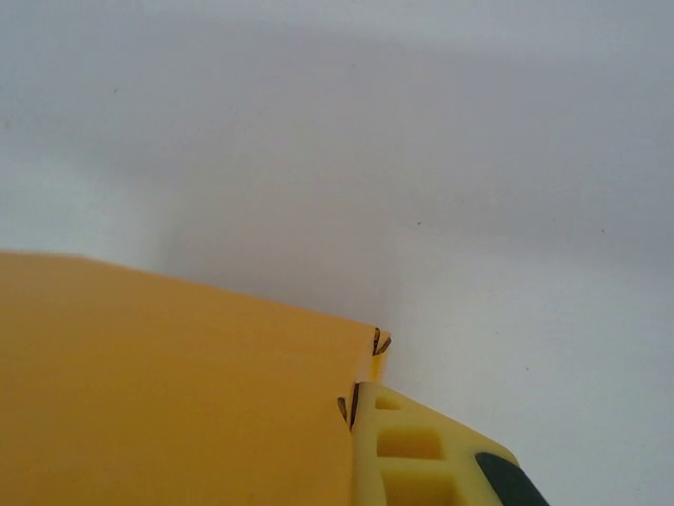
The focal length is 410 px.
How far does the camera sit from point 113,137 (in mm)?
271

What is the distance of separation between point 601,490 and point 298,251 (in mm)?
194

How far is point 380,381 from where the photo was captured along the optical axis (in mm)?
219

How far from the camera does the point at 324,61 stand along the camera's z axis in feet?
0.851

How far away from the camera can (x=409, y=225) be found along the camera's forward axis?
0.766ft

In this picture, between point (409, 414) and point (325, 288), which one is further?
point (325, 288)

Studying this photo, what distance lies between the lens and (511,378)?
0.693ft

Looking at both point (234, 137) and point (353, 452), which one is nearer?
point (353, 452)

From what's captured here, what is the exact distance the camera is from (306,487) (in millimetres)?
55

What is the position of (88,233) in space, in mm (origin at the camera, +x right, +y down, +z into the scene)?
(-160, -12, 261)

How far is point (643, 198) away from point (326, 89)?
19.0 centimetres

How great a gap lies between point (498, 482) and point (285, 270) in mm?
191

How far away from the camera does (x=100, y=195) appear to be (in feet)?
0.868

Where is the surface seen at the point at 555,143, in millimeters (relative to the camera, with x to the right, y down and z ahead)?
(122, -61, 230)

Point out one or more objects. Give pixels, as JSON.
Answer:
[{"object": "card", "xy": [170, 391]}]

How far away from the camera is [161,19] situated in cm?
28.1

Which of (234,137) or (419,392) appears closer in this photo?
(419,392)

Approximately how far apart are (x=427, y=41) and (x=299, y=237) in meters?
0.144
